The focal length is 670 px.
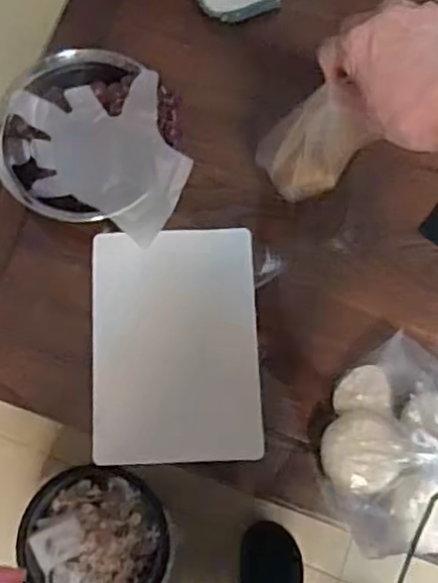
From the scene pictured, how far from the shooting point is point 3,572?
44.0 centimetres

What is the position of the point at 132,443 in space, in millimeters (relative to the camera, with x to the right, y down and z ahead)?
(-103, 180, 801)

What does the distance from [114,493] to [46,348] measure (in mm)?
367

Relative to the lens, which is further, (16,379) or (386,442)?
(16,379)

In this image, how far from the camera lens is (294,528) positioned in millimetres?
1373

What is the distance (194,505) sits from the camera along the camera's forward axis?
1.403 metres

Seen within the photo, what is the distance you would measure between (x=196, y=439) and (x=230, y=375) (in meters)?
0.087

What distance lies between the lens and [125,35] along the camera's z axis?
93.2 centimetres

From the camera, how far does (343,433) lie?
2.487 ft

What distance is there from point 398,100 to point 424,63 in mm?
24

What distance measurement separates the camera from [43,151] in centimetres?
81.8

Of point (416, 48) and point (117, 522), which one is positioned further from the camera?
point (117, 522)

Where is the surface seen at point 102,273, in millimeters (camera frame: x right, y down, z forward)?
(-145, -23, 829)

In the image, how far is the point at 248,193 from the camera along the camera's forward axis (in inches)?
37.39

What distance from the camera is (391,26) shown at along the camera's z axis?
1.298ft

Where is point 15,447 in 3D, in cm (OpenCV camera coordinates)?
(-39.5, 30.3, 130.2)

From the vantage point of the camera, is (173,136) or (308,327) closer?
(173,136)

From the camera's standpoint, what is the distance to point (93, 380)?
2.688ft

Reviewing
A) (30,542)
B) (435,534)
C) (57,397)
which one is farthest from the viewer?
(30,542)

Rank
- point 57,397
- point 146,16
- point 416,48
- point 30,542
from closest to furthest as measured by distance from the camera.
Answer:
point 416,48 → point 57,397 → point 146,16 → point 30,542

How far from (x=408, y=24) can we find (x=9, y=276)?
0.622 m

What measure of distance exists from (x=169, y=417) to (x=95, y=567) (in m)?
0.411

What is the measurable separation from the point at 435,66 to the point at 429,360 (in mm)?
487
